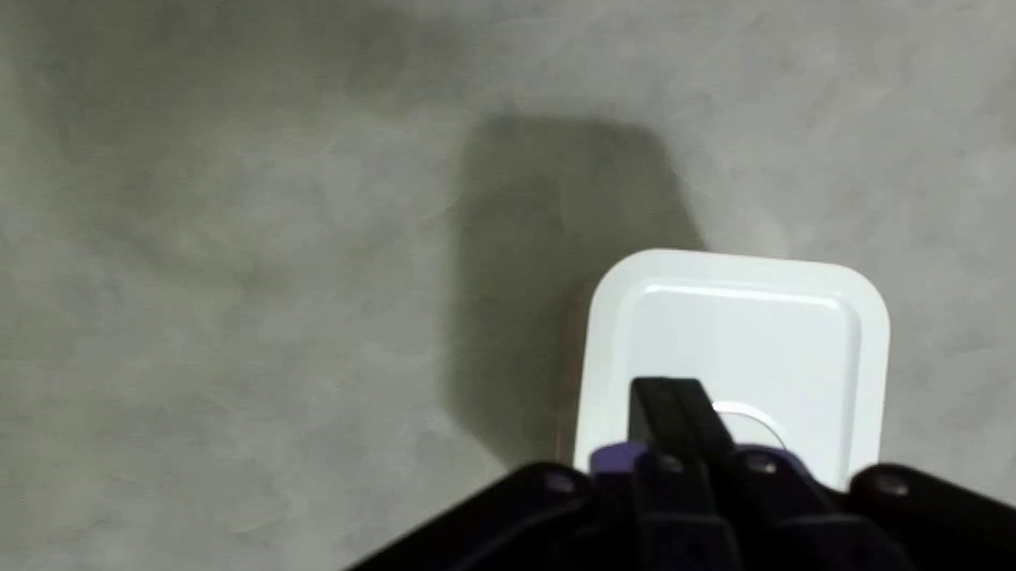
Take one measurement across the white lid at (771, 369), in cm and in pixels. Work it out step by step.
Physical span ≈ 10.4 cm
Edge pixels: (584, 355), (884, 378)
Apparent span = sqrt((884 - 584)^2 + (378 - 355)^2) = 301 px
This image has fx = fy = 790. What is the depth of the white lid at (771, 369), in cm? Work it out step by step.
Depth = focal length * physical span / apparent span = 790 * 10.4 / 301 = 27.3 cm
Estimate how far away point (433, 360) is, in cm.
43.8
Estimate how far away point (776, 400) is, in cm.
27.2
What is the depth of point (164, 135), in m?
0.422
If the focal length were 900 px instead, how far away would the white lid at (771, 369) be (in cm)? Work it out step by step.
Depth = focal length * physical span / apparent span = 900 * 10.4 / 301 = 31.1 cm
